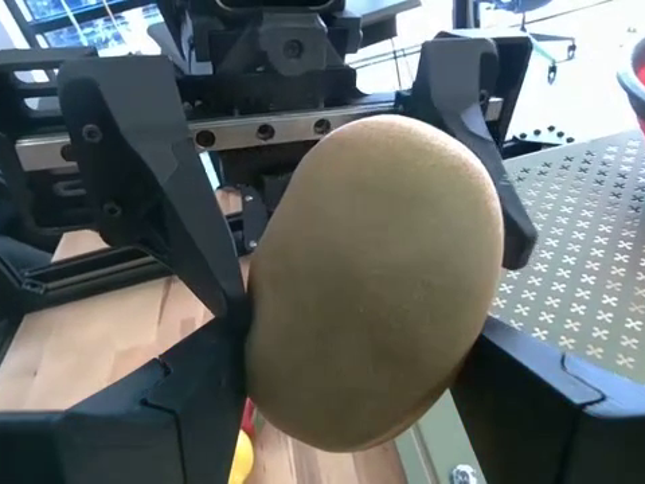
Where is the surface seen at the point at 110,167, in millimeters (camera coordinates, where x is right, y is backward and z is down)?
(-61, -123, -21)

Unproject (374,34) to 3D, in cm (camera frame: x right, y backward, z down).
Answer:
(9.6, -81.5, -38.9)

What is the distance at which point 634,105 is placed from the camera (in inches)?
8.31

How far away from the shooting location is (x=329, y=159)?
0.079 m

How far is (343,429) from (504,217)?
0.060 metres

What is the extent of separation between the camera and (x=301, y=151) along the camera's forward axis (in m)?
0.162

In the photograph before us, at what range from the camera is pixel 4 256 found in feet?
1.649

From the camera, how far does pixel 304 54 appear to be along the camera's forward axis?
0.488 ft

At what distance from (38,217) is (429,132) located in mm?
130

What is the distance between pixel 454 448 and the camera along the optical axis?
0.173 meters

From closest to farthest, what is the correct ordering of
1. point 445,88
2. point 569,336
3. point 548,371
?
point 548,371 → point 445,88 → point 569,336

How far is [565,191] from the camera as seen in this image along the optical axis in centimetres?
28.3

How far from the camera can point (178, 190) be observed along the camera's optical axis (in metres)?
0.099

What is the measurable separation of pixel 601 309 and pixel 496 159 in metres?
0.141

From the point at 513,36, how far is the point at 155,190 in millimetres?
133

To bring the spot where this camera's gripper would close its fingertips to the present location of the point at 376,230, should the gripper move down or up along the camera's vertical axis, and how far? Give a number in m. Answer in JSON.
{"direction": "up", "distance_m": 0.020}

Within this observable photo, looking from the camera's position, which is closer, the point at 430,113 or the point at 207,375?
the point at 207,375

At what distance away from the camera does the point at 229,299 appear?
0.087 meters

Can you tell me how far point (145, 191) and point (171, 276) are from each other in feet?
1.431

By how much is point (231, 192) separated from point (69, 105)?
550 millimetres

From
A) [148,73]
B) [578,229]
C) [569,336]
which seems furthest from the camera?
[578,229]

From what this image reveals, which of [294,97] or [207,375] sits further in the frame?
[294,97]

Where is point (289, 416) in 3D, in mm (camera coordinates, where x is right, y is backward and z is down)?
(-6, -82, 33)

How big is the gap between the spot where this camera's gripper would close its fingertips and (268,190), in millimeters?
83

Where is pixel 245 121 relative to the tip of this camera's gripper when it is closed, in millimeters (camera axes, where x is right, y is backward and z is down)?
(-33, -35, -59)

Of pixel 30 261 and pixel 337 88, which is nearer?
pixel 337 88

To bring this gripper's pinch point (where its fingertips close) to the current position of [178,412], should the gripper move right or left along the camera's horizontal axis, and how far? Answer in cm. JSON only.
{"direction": "left", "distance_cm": 2.7}
